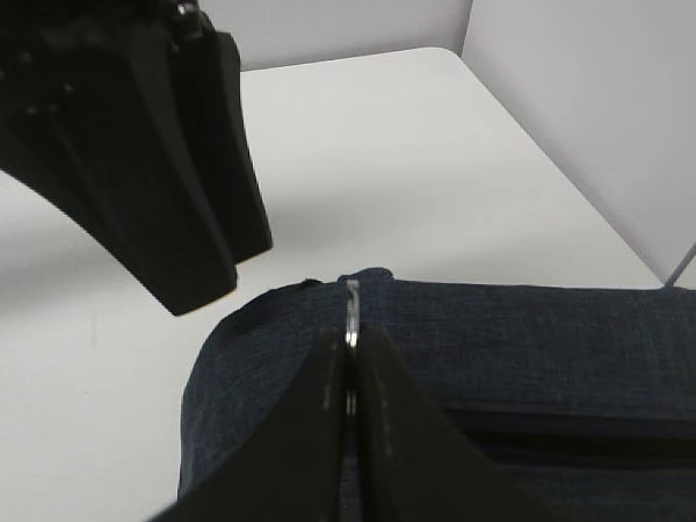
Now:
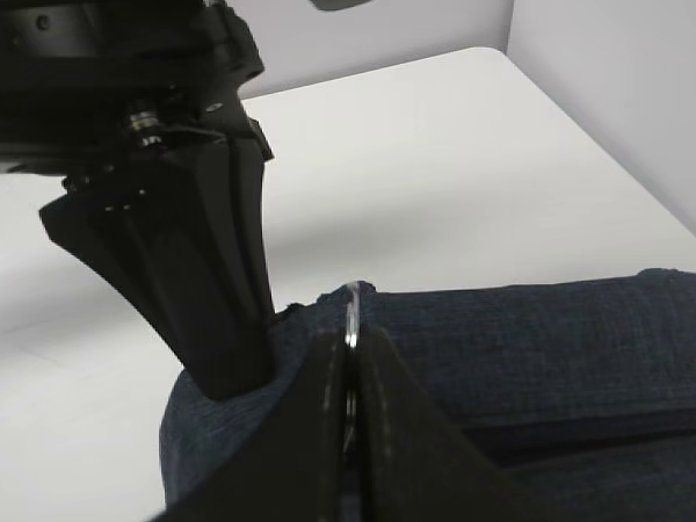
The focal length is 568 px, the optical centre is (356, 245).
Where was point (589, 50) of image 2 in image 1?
[543, 56]
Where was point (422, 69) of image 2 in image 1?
[377, 62]
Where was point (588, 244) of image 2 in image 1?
[532, 248]
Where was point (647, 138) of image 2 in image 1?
[594, 148]
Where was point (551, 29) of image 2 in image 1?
[506, 33]
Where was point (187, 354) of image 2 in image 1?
moved
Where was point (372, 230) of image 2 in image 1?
[317, 222]
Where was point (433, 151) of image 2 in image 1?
[383, 146]
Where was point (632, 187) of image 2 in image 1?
[576, 195]
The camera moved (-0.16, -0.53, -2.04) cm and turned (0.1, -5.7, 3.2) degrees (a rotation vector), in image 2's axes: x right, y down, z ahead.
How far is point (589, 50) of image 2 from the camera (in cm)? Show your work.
Match in image 1: (543, 56)
Lens distortion: small
With the camera's turn undone = (543, 56) rotated by (-0.1, 5.7, -3.2) degrees = (596, 38)
Shift in y = 38 - 50 = -12 px
Pixels from centre = 38 - 245 = -207 px
Depth = (focal length * move down - pixels from centre * move ahead) / shift = (568 * (-0.53) - (-207) * (-2.04)) / (-12) = (-301.04 - 422.28) / (-12) = -723.32 / (-12) = 60.3 cm
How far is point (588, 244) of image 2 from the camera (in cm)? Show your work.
Match in image 1: (532, 248)
Lens distortion: small
With the camera's turn undone = (532, 248) rotated by (-0.1, 5.7, -3.2) degrees = (596, 237)
Shift in x = 596 - 588 = 8 px, too small to triangulate
Estimated depth ~ 50.2 cm
